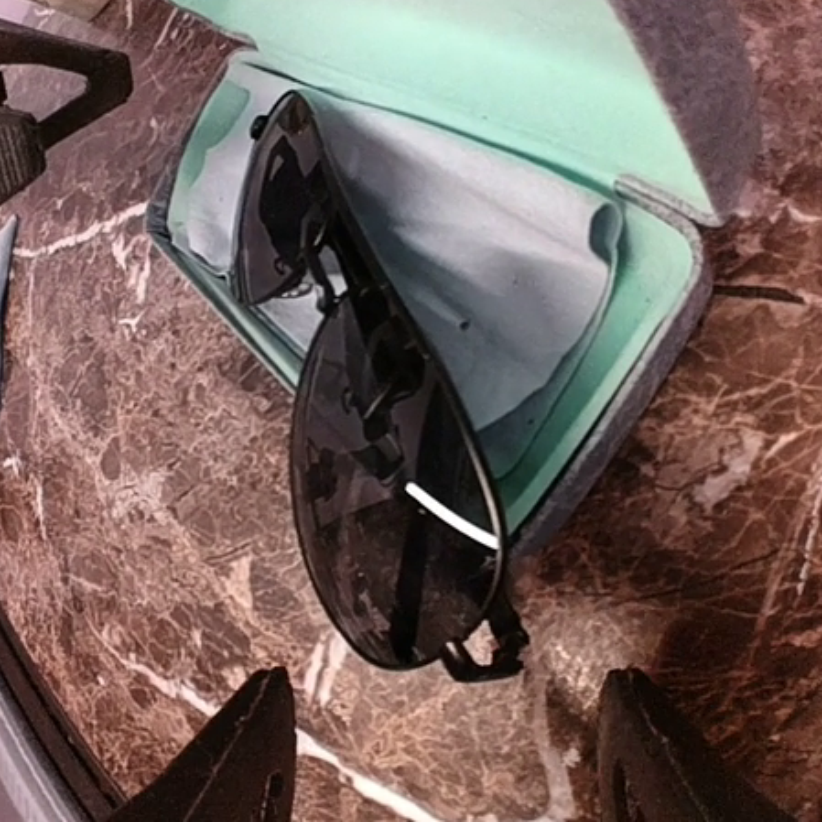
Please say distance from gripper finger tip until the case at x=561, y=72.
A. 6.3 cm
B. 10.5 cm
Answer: B.
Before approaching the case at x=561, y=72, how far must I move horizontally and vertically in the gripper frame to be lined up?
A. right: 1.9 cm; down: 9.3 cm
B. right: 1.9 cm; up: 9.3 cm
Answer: B.
